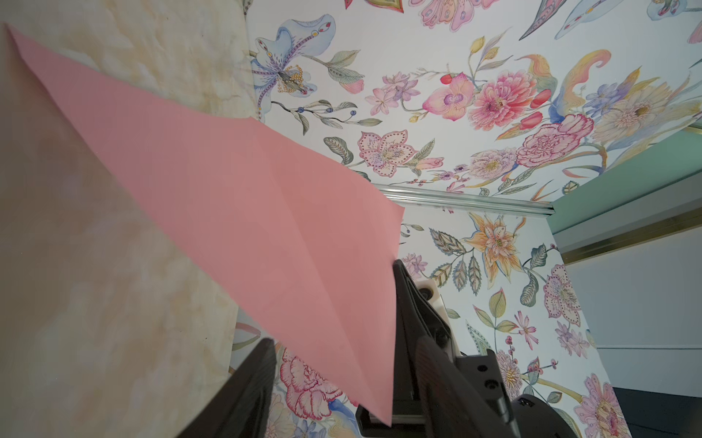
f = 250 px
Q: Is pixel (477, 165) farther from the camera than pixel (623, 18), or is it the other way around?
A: Pixel (477, 165)
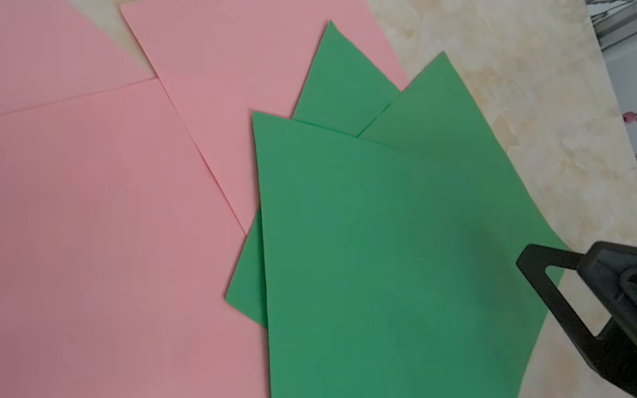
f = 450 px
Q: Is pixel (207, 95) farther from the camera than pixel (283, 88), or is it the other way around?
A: Pixel (283, 88)
